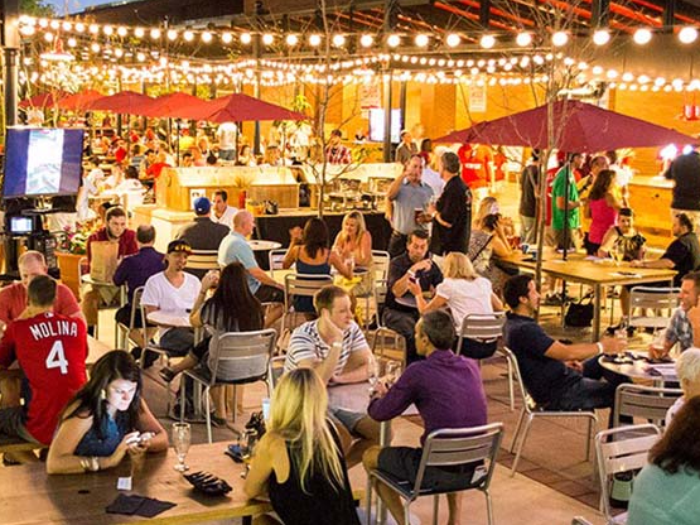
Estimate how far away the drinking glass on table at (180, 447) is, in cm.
471.5
